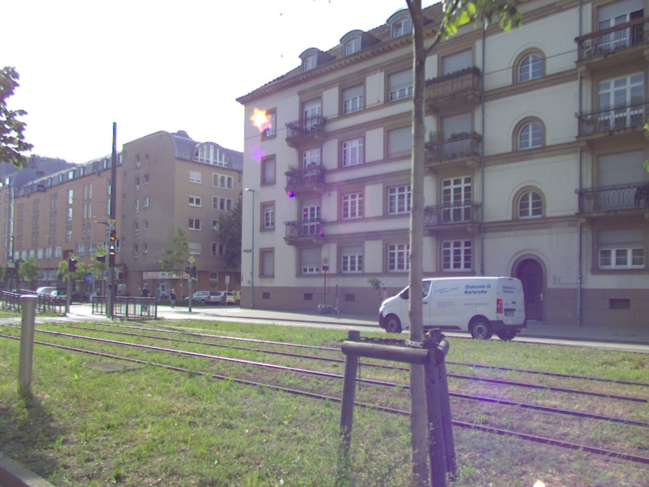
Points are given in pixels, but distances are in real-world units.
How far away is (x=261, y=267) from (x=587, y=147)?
2280 cm

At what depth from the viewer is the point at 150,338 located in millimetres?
17346

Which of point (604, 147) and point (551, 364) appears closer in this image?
point (551, 364)

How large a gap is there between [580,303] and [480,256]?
5276 mm

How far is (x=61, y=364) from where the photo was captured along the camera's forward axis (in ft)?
34.9

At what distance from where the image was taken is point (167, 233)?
6387 cm

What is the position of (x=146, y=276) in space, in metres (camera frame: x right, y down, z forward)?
(-21.36, 3.86, 66.93)

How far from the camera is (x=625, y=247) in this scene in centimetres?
2215

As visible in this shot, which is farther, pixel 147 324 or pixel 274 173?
pixel 274 173

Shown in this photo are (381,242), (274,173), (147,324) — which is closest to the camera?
(147,324)

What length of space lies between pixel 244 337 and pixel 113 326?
8.26 metres

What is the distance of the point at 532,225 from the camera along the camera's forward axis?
81.5ft

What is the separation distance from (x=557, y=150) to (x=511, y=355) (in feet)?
48.1

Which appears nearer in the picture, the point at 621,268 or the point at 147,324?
the point at 621,268

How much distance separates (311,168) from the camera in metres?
34.5

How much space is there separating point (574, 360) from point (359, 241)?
21.4 meters

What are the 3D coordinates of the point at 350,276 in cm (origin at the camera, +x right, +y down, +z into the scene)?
(154, 192, 3257)

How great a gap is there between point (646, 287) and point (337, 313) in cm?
1674

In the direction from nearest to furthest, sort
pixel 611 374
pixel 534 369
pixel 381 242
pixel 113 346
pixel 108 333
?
pixel 611 374
pixel 534 369
pixel 113 346
pixel 108 333
pixel 381 242

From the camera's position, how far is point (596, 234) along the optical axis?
2287 cm

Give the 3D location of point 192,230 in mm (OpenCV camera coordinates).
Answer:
(-15297, -1453, 64904)

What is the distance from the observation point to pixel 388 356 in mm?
12622

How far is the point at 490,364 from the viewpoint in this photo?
36.6 ft
